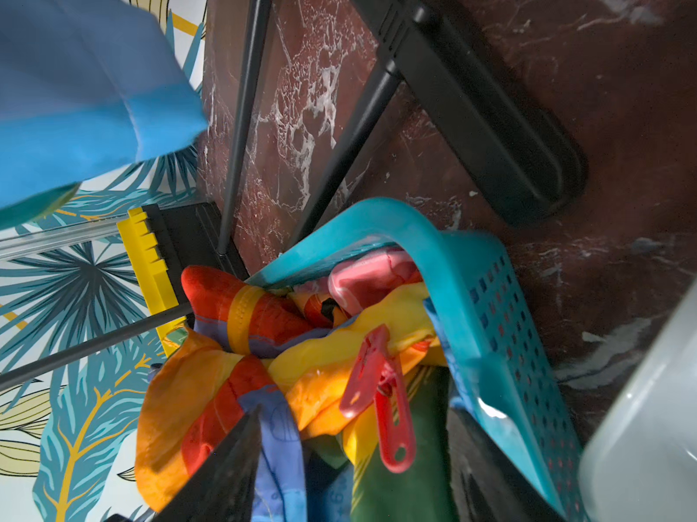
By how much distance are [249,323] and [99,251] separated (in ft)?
2.66

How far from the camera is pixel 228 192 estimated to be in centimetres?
46.1

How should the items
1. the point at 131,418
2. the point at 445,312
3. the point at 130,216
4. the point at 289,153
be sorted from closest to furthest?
1. the point at 445,312
2. the point at 289,153
3. the point at 130,216
4. the point at 131,418

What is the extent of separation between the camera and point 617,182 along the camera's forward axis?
0.439 feet

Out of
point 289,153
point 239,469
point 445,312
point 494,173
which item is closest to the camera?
point 239,469

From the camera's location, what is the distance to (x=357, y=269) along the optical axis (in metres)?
0.17

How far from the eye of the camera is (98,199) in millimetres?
692

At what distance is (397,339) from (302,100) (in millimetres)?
260

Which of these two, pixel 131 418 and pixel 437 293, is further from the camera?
pixel 131 418

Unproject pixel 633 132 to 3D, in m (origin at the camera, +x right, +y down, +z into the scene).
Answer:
(0.124, -0.052, 0.125)

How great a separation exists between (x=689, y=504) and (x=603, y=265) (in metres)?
0.11

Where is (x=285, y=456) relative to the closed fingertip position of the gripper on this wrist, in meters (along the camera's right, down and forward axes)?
(-0.032, 0.039, 0.047)

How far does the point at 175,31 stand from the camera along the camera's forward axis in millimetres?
452

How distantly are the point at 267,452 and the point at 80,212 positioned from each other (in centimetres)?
84.0

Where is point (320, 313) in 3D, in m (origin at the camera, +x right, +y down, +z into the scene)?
(-0.019, 0.033, 0.203)

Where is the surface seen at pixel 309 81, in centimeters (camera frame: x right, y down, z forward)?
(-3.7, -16.2, 28.4)

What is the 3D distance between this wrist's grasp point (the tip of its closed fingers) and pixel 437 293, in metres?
0.05

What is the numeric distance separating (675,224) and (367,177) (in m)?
0.19

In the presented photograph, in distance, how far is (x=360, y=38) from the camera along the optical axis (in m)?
0.22

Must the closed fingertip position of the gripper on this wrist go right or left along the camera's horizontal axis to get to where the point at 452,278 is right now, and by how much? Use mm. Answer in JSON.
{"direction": "right", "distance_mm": 35}

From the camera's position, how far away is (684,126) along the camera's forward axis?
11.3cm

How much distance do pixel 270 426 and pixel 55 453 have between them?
784 mm

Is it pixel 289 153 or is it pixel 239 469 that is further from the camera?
pixel 289 153

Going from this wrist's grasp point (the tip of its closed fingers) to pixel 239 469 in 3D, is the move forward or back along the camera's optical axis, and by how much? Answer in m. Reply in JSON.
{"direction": "back", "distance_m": 0.017}

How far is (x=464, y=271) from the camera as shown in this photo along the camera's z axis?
4.31 inches

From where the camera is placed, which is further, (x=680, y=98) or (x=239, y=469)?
(x=680, y=98)

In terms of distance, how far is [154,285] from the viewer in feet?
1.93
